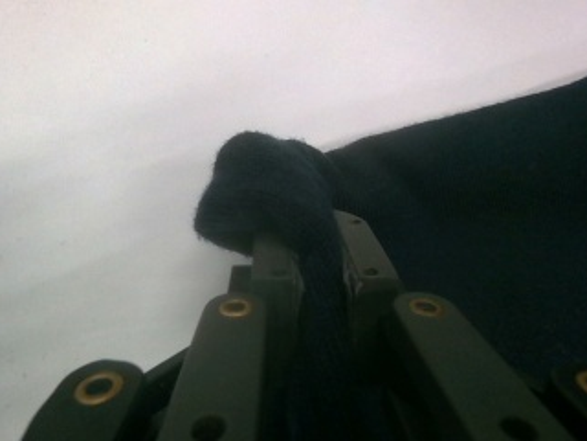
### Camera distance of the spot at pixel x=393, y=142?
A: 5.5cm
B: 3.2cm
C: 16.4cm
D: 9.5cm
C

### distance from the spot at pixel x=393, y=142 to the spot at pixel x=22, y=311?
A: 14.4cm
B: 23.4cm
A

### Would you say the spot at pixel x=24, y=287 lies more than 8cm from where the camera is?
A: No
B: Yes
B

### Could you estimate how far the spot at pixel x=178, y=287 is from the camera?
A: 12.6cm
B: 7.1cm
A

